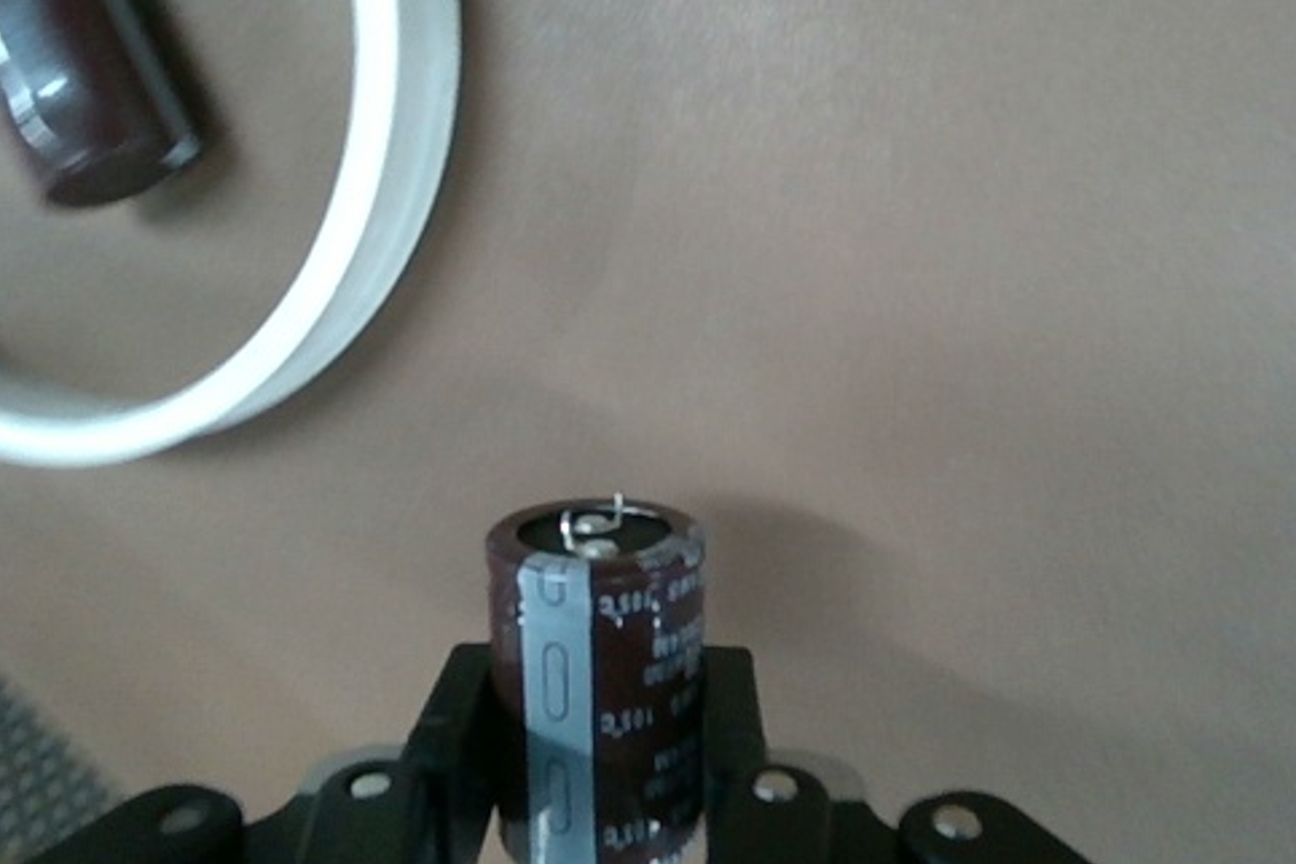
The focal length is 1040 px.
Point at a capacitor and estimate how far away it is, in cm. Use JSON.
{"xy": [597, 669], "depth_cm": 13.5}
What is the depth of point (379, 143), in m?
0.174
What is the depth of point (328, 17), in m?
0.199
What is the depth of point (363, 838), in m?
0.107
